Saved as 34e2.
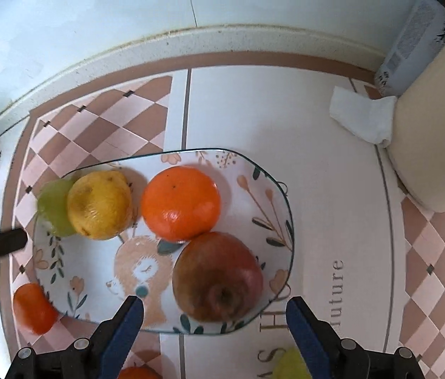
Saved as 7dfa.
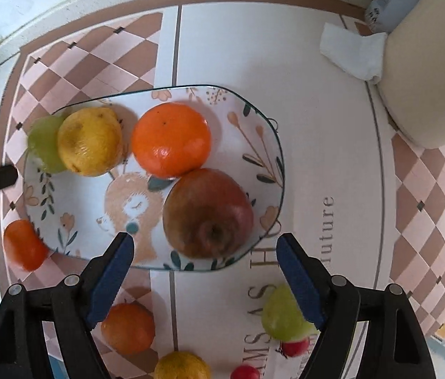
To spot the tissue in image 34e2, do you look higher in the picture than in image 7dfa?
No.
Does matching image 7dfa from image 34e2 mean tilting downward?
Yes.
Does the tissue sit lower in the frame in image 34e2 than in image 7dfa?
Yes.
